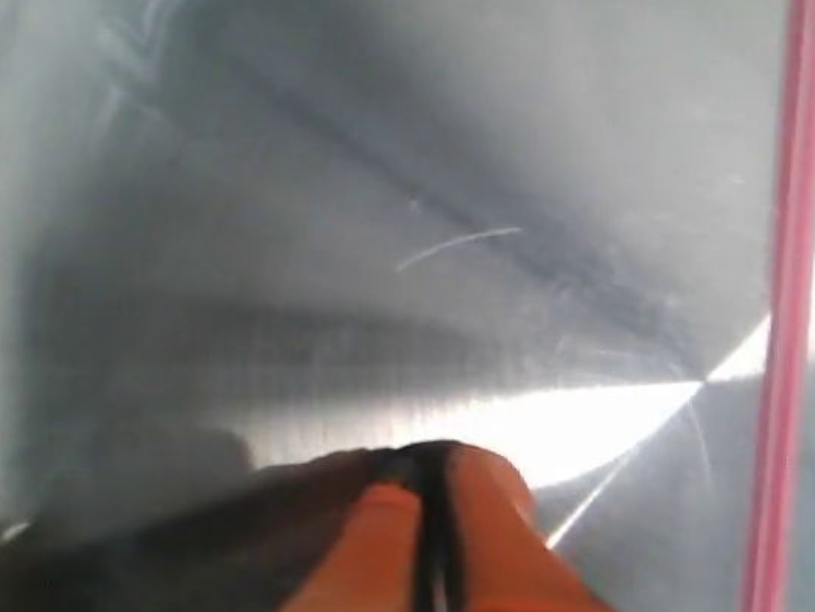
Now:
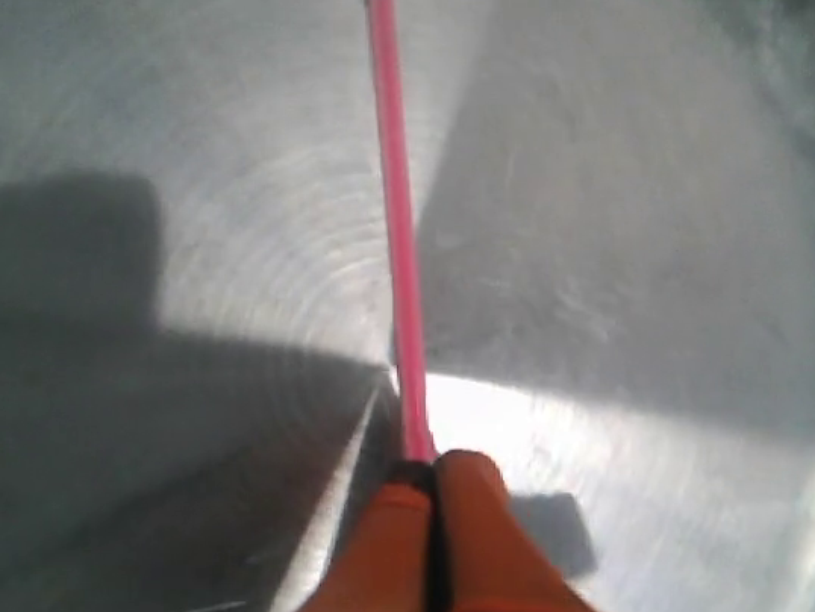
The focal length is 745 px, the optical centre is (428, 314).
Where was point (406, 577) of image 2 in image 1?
on the gripper
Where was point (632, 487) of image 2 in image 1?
out of view
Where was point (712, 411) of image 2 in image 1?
out of view
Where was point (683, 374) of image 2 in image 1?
out of view
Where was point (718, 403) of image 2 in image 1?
out of view
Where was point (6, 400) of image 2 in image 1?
[287, 367]
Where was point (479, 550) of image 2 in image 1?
on the gripper
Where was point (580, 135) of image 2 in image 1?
out of view
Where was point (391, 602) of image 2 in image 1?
on the gripper
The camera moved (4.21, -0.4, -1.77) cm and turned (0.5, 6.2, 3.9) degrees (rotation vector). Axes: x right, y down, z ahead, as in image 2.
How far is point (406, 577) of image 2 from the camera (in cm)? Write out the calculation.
Match in image 1: it moves with the camera, so can't triangulate
Depth by eye ≈ 8.1 cm
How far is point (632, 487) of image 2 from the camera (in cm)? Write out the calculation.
Match in image 1: out of view, so can't triangulate
Depth by eye ≈ 16.7 cm
